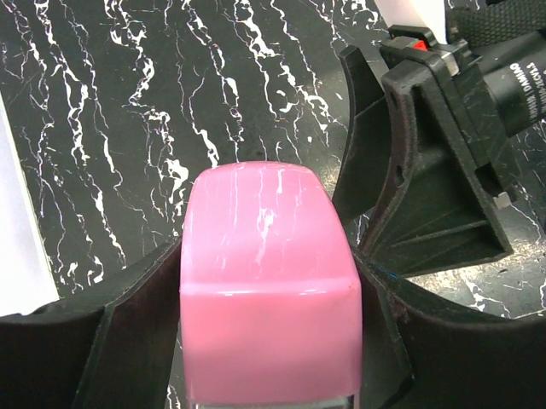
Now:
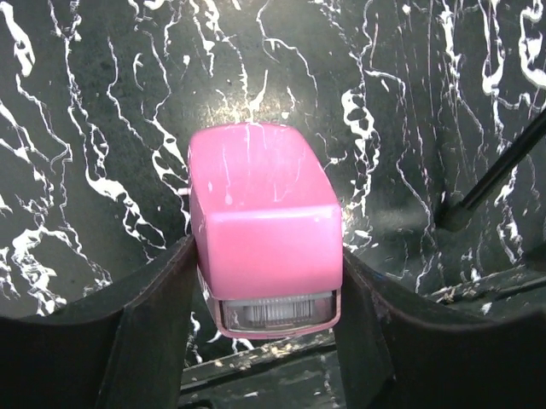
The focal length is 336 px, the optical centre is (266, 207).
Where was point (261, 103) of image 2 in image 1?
hidden
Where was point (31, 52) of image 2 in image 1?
[217, 153]
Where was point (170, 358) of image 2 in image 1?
on the gripper
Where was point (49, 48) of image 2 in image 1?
[226, 149]
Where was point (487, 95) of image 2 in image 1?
out of view
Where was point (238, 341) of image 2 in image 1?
hidden
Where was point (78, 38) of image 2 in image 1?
[242, 140]
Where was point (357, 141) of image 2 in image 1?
hidden
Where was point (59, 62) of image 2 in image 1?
[232, 156]
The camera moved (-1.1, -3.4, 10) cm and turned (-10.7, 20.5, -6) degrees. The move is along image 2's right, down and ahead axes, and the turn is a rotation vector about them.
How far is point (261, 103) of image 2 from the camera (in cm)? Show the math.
In image 1: hidden, so can't triangulate
Depth by eye: about 27.8 cm
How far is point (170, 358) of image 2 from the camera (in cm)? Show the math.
In image 1: it moves with the camera, so can't triangulate
Depth by eye: about 9.8 cm
